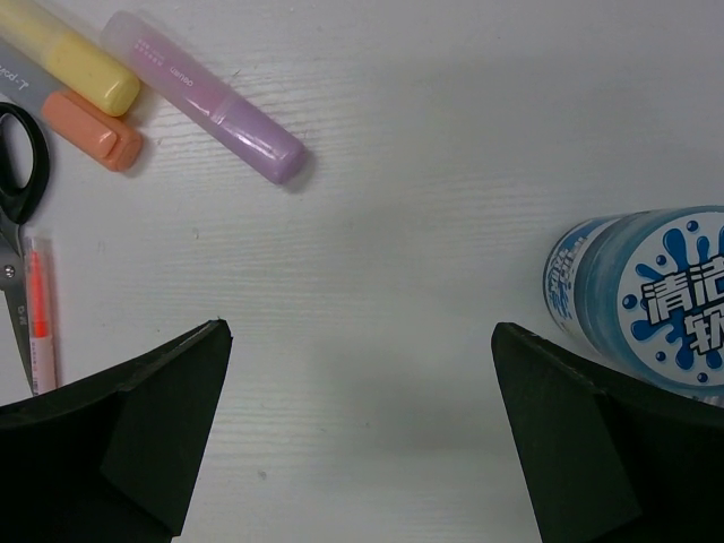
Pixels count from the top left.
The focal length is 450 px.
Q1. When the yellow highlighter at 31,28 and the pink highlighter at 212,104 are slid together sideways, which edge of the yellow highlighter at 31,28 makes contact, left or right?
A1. right

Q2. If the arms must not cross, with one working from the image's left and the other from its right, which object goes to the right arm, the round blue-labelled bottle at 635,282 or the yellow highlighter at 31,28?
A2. the round blue-labelled bottle

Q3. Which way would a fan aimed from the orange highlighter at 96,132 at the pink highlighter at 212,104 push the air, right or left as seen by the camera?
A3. right

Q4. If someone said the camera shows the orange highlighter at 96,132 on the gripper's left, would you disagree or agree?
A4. agree

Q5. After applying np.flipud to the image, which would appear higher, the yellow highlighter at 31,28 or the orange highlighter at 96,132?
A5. the orange highlighter

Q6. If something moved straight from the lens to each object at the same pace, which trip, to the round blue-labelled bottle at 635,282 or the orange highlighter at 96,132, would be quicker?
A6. the round blue-labelled bottle

